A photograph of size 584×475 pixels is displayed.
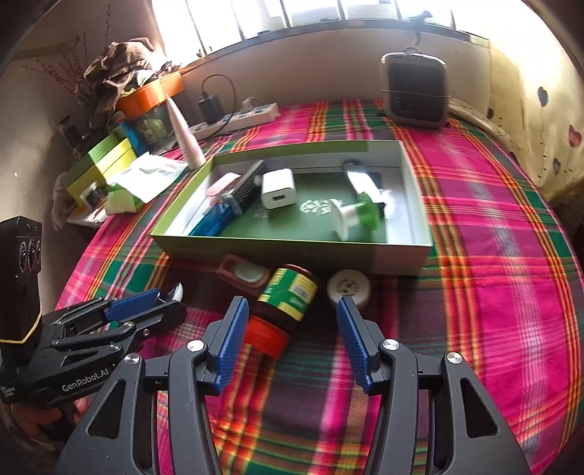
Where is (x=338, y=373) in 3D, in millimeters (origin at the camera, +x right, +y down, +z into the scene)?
(29, 78, 119)

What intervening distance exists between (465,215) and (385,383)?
7.43 inches

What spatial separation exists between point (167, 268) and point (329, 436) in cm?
21.0

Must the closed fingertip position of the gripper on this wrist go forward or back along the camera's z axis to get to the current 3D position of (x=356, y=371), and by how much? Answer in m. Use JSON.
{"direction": "back", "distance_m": 0.052}

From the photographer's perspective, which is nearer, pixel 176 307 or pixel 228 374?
pixel 228 374

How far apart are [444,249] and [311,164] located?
17.5 centimetres

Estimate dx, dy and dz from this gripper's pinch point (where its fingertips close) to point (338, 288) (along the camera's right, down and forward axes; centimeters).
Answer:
(2.9, -0.9, 0.8)

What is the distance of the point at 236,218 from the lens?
0.232m

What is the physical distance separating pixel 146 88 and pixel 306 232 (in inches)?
24.86

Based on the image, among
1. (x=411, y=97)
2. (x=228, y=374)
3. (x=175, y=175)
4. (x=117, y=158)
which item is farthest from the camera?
(x=117, y=158)

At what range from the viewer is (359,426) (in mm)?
94

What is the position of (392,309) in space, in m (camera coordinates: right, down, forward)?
(0.069, 0.043, 0.137)

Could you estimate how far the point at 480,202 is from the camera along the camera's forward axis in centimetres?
17.3

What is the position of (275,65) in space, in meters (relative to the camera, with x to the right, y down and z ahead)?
(-0.040, -0.480, 0.457)

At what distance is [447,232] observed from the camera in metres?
0.163

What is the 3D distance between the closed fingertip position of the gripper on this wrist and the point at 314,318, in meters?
0.027

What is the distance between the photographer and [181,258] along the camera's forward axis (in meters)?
0.213

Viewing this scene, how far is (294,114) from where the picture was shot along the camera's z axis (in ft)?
1.425

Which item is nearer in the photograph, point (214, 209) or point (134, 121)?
point (214, 209)

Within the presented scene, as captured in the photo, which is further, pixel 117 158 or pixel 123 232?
pixel 117 158

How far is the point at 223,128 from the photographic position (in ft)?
1.476

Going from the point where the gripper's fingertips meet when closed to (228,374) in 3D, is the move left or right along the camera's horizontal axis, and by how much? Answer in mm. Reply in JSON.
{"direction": "left", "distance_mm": 25}

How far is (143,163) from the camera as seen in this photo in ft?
1.135

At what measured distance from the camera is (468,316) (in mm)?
115

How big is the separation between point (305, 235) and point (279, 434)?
15.7 centimetres

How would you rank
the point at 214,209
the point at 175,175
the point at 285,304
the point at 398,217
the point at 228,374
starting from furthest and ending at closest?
the point at 175,175 > the point at 214,209 > the point at 398,217 > the point at 285,304 > the point at 228,374
